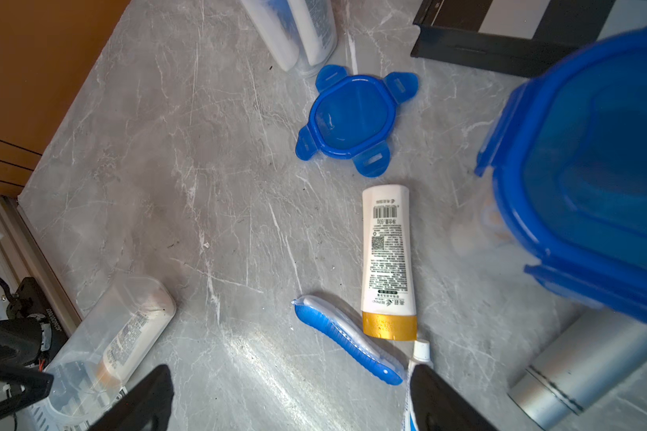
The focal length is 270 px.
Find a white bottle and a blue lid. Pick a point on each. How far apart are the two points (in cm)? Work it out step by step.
White bottle: at (390, 319), depth ~ 21.1 cm
Blue lid: at (353, 112), depth ~ 26.5 cm
Offset in the image plane ~ 17.6 cm
Depth offset = 26.5 - 21.1 = 5.4 cm
Total distance = sqrt(offset in the image plane**2 + depth offset**2) = sqrt(17.6**2 + 5.4**2) = 18.4 cm
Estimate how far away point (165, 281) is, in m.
0.33
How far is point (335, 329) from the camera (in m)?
0.23
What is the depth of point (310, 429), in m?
0.24
